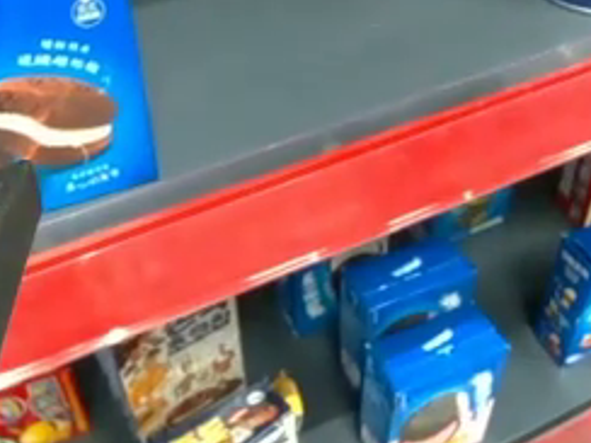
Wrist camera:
(1) is pixel 187,112 behind pixel 546,298 depth-wise
Solution: no
(2) How far is pixel 320,192 away from pixel 173,206, in mm? Roughly is fine. Say it as you would aloud.
Solution: fifty-eight millimetres
(3) does pixel 417,214 sit further than 160 millimetres away from the lens
Solution: yes
(4) Of pixel 173,206 and pixel 253,410, which is a longer way from the camera?
Solution: pixel 253,410
(5) Depth estimate for pixel 461,107, please. Report lengths in mm. Roughly is fine. Say it as you would aloud.
Solution: three hundred twenty-five millimetres
(6) Along the viewing direction, how far away is pixel 320,192, in mm? Roughly is fine. Say it as you would aloud.
Solution: three hundred five millimetres
